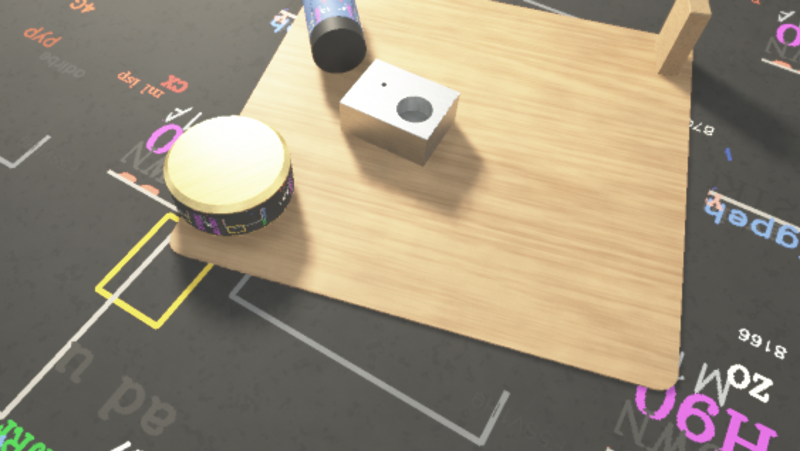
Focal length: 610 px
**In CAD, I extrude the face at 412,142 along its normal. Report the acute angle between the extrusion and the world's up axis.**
89°

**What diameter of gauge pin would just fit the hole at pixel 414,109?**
2.7 centimetres

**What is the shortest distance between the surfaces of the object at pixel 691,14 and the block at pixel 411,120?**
18.1 centimetres

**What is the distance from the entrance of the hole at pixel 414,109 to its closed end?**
1.5 centimetres

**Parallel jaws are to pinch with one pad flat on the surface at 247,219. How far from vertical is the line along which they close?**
90°

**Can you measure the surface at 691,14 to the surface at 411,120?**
22.4 centimetres

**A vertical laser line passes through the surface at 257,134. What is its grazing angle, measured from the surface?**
90°

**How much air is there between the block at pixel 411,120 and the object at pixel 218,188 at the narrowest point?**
5.2 centimetres

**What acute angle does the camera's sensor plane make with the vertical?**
55°

